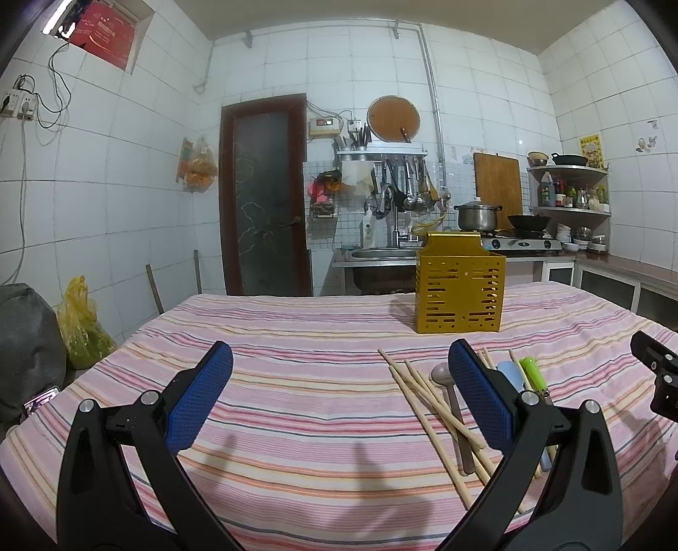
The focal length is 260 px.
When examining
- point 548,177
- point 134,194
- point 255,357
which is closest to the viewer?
point 255,357

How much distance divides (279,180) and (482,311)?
63.22 inches

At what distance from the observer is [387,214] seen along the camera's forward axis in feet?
5.249

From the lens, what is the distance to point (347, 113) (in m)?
1.566

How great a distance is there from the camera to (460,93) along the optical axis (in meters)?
1.514

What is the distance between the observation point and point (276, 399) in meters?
0.254

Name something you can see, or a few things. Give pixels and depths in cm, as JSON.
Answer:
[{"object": "pale wooden chopsticks", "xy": [421, 415], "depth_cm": 21.7}, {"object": "brown spoon", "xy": [454, 407], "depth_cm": 22.1}]

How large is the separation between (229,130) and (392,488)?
6.799ft

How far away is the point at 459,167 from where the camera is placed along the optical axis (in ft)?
5.300

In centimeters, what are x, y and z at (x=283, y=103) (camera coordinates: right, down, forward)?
(-39.5, -118.9, 157.1)

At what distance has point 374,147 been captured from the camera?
1559 mm

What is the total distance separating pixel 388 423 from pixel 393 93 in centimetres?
196.1

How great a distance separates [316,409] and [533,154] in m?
2.259

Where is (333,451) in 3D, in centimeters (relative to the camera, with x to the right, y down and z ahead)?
(-0.5, 15.2, 18.2)

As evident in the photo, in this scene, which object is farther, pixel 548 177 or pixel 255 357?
pixel 548 177

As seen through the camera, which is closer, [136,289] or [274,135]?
[136,289]

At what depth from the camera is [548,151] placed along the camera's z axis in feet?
5.102

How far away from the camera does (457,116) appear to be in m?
1.552
